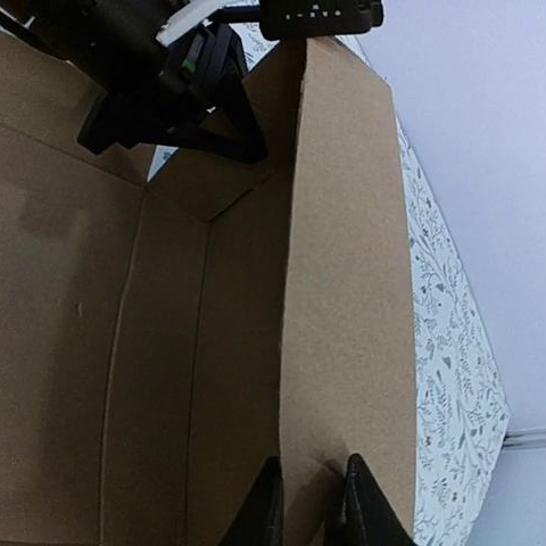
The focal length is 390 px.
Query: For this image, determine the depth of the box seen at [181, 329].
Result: 246 mm.
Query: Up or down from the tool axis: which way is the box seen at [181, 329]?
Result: Down.
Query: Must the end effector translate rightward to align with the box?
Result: No.
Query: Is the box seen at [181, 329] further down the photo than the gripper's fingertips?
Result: No.
